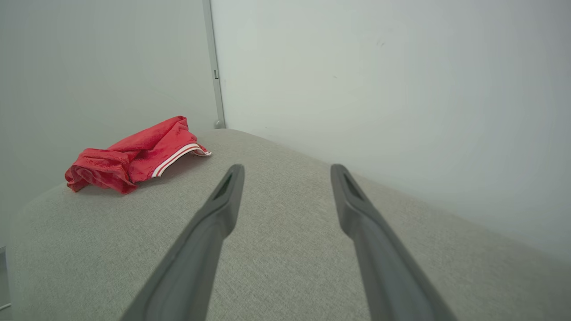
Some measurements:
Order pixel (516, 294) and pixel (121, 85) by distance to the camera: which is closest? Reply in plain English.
Pixel (516, 294) is closer to the camera.
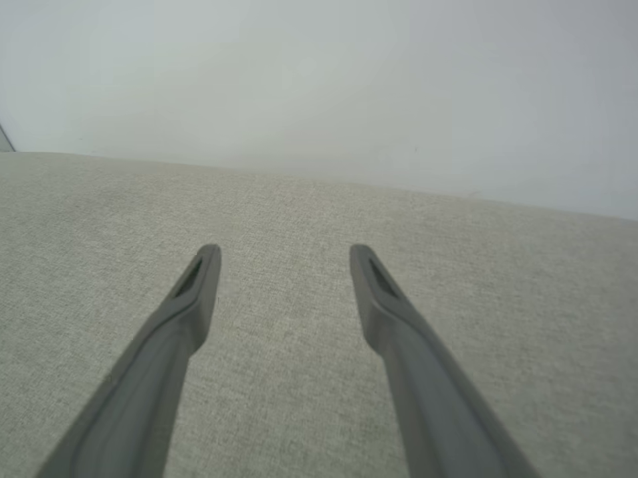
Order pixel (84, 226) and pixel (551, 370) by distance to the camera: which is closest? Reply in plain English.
Pixel (551, 370) is closer to the camera.
